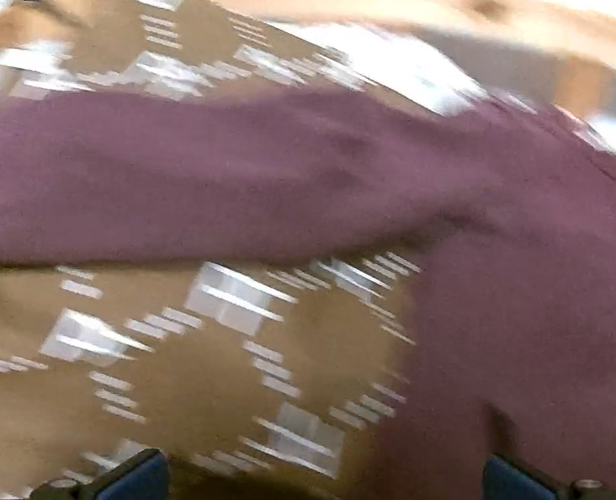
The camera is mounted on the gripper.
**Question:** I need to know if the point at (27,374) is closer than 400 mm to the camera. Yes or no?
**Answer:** Yes

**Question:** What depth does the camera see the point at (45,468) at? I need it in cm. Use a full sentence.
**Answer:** Looking through the camera, the point at (45,468) is about 18 cm away.

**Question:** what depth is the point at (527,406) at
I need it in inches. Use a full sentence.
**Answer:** The estimated depth of the point at (527,406) from the camera is 9 in.

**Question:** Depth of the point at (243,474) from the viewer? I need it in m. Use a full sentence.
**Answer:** The point at (243,474) has a depth from the camera of 0.20 m.

